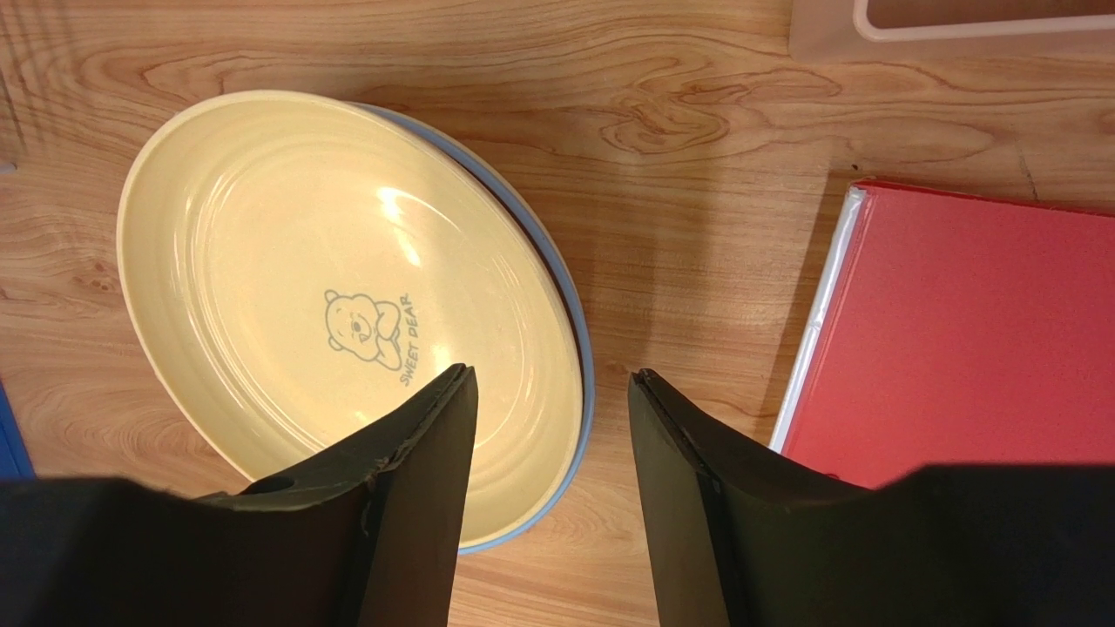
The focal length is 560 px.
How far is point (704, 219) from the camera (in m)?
0.214
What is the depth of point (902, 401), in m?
0.204
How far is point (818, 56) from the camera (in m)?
0.174
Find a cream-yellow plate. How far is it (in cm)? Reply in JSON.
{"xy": [327, 286], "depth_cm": 23.5}
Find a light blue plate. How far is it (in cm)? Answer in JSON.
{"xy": [581, 342], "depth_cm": 18.5}
